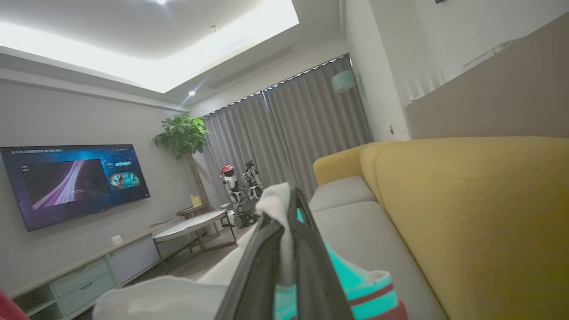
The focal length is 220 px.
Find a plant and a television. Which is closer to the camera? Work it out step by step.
Plant: pixel (182, 137), depth ≈ 345.0 cm
Television: pixel (72, 180), depth ≈ 208.0 cm
Depths: 208.0 < 345.0
Closer to the camera: television
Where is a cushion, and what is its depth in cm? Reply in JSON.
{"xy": [356, 228], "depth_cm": 106.5}
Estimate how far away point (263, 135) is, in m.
4.028
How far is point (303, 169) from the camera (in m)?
3.911
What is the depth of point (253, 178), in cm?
371.0
